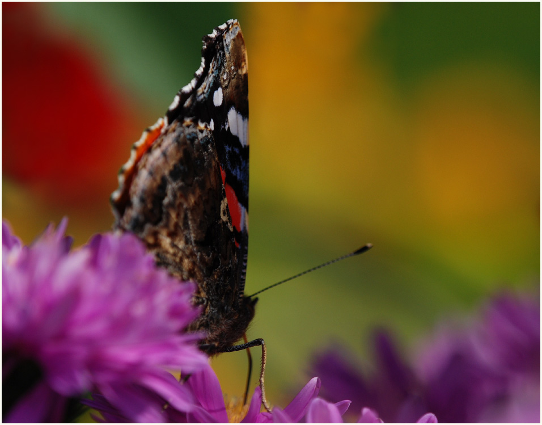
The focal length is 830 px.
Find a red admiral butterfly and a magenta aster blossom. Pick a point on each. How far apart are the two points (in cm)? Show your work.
Red admiral butterfly: at (202, 193), depth ≈ 10.0 cm
Magenta aster blossom: at (217, 409), depth ≈ 8.5 cm
Difference across the image ≈ 2.3 cm
Depth difference = 10.0 − 8.5 = 1.5 cm
Total distance = √(difference across the image² + depth difference²) = √(2.3² + 1.5²) = 2.7 cm
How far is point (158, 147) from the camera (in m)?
0.10
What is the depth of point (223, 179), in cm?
10.1
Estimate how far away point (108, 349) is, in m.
0.07
